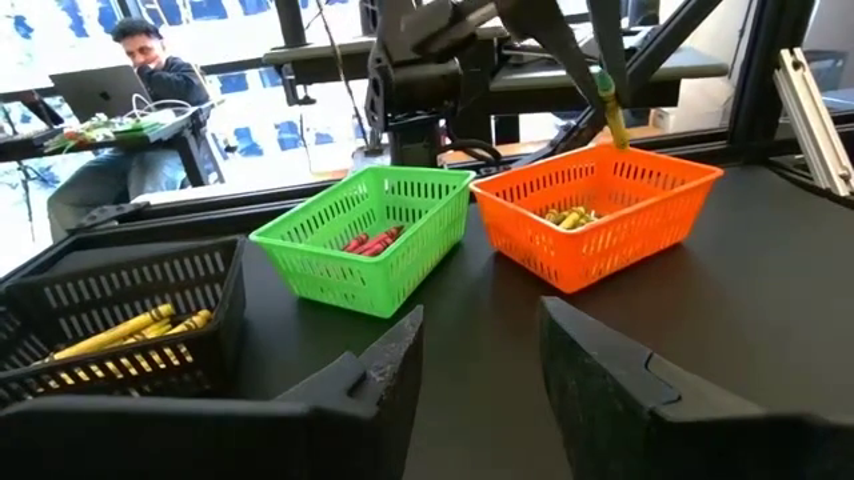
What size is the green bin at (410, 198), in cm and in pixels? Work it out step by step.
Actual size ≈ 15.1 cm
Opposite edges: (294, 290), (467, 190)
Size in the image = √((467 − 294)² + (290 − 190)²) = 200 px
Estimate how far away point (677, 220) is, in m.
0.308
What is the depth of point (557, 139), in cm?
43.9
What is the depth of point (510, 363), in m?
0.246
